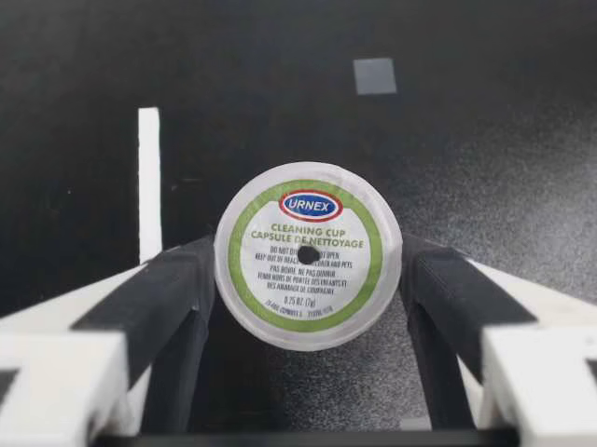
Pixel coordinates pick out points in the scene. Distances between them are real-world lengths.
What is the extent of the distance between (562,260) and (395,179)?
0.260 feet

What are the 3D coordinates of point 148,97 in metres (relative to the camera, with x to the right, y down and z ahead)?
(-0.076, -0.056, 0.267)

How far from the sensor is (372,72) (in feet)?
0.907

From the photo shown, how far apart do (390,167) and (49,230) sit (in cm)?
14.8

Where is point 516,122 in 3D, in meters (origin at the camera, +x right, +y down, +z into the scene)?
(0.092, -0.045, 0.274)

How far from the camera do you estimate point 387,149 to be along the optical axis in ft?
0.875

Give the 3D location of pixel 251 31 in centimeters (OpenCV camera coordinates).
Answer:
(-3.1, -8.9, 27.9)

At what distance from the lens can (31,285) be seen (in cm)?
24.2

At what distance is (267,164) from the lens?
0.859 ft

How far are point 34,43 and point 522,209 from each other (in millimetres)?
233

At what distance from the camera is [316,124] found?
0.268 meters

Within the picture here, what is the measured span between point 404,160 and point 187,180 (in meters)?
0.096

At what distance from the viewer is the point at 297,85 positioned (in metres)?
0.273

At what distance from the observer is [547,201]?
263mm

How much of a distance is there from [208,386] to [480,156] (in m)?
0.154

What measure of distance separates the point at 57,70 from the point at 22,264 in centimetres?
9.0

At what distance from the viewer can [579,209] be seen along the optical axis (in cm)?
26.2

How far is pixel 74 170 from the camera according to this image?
256 millimetres
